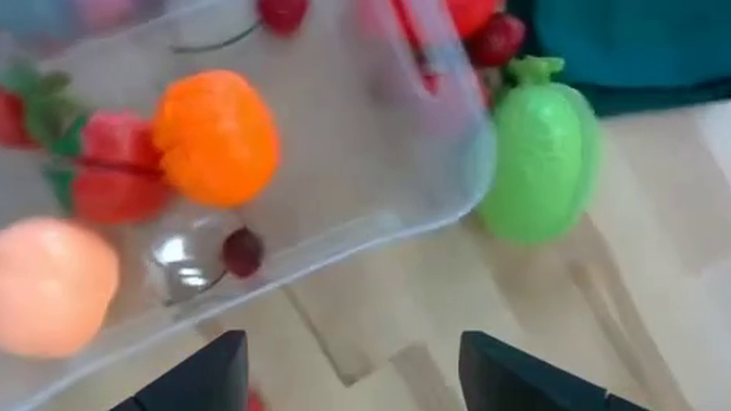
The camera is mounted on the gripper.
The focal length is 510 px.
Prompt: Give the depth of the dark green cloth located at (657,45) relative to the camera. Answer in m. Number only.
Response: 0.237

Prompt: Which way is the round lime-green toy fruit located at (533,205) from the hand, and how far along each of the hand's axes? Answer in m.
Response: 0.075 to the right; 0.008 up; 0.103 forward

Prompt: Measure the sideways offset of the orange ball located at (217,138) from the jaws. Answer in m.
Response: 0.048 to the left

Prompt: What distance along the pointing axis separates the jaws from the orange ball located at (217,138)? Answer in m. Number only.
Response: 0.089

Prompt: how much do we translate the arm in the plane perpendicular to the gripper's axis to target the dark green cloth
Answer in m.
Response: 0.149 to the right; 0.071 up

Prompt: wrist cam: the orange ball located at (217,138) above or below the jaws' center line, how far
Answer in m.
Response: 0.036 up

